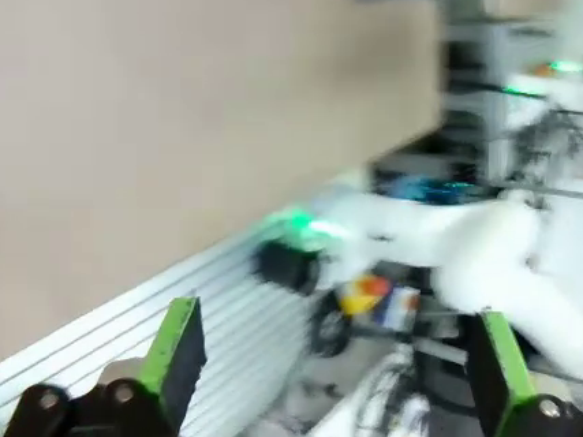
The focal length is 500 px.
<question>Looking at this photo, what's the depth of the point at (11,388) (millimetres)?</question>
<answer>539</answer>
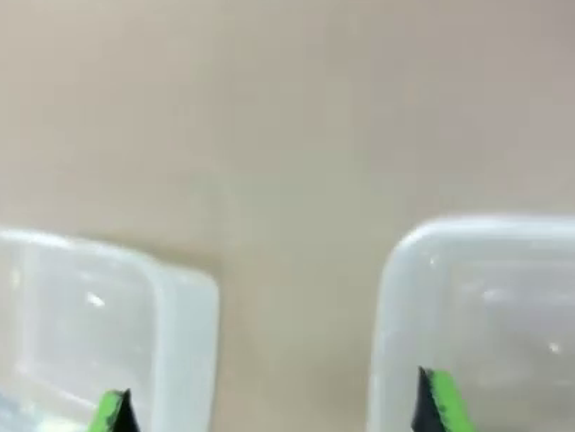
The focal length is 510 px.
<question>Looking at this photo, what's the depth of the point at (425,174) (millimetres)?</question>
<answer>360</answer>
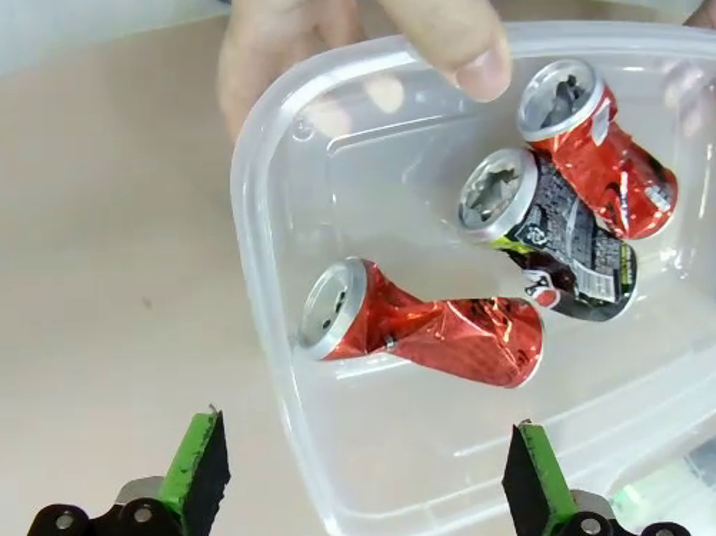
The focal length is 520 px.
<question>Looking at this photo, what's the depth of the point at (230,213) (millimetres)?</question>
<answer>323</answer>
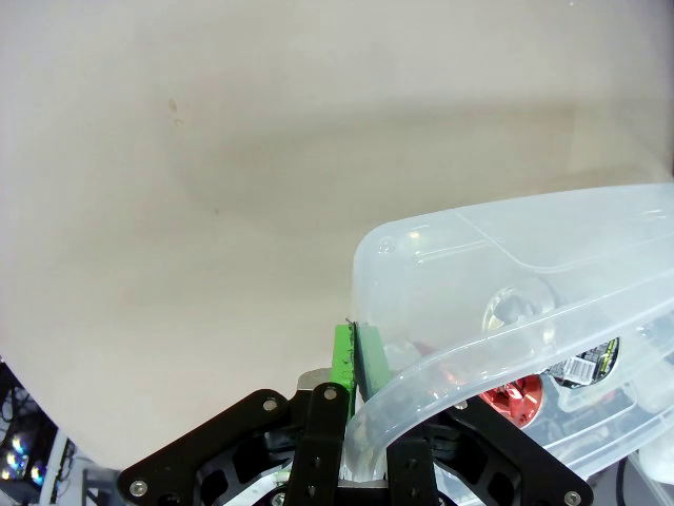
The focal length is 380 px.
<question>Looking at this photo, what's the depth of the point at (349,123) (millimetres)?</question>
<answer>282</answer>
